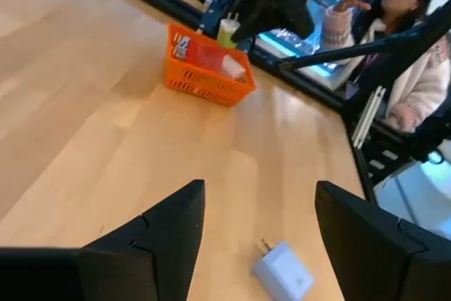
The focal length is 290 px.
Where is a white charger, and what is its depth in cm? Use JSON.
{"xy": [282, 267], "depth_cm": 32.1}
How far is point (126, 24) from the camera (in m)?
0.532
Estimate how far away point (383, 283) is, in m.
0.064
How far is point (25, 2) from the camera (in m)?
0.431
